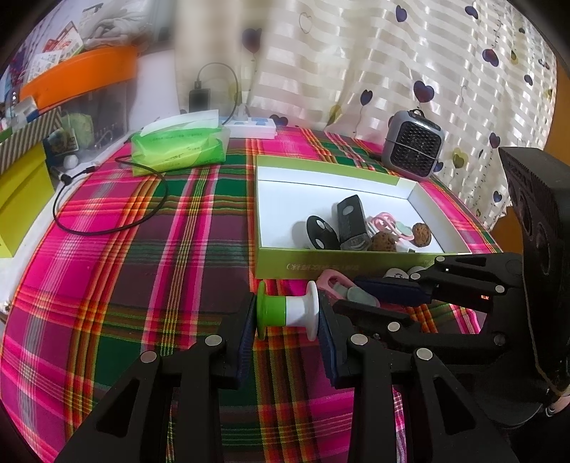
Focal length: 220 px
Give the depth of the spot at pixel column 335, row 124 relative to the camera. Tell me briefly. Depth: 487 mm.
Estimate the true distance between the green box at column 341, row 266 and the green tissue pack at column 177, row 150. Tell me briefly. Around 247 mm.
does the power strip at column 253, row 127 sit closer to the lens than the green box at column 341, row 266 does No
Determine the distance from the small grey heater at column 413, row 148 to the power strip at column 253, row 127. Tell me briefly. Approximately 313 mm.
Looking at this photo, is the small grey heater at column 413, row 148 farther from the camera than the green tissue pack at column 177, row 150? Yes
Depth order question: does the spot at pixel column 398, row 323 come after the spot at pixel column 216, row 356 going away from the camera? Yes
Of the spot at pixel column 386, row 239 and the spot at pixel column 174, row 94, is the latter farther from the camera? Yes
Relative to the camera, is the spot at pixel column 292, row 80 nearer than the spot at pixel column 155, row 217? No
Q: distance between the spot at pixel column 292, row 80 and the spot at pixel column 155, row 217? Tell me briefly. It comes to 409 mm.
